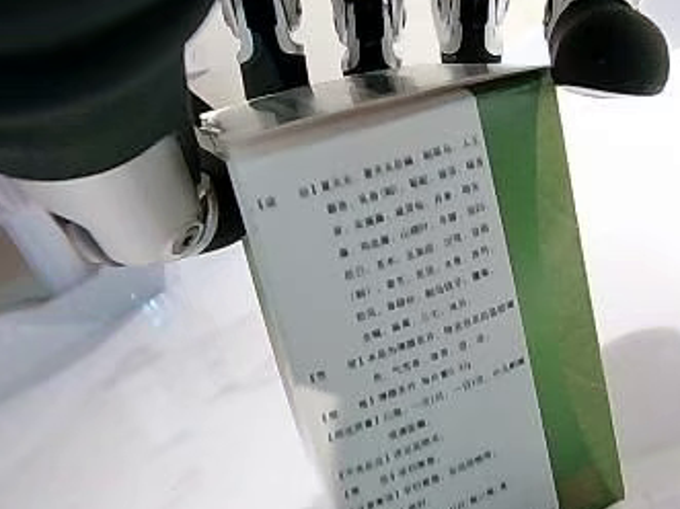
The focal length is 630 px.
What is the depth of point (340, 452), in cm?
7.6
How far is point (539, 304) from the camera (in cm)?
8.1
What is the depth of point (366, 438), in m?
0.076
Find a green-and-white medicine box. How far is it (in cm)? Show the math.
Position in the image: (438, 341)
Edges: (281, 372), (586, 273)
Size in the image = √((586 - 281)² + (372 - 273)²) = 321 px
Real size ≈ 4.0 cm
Distance = focal length × real size / size in the image = 630 × 4.0 / 321 = 7.9 cm
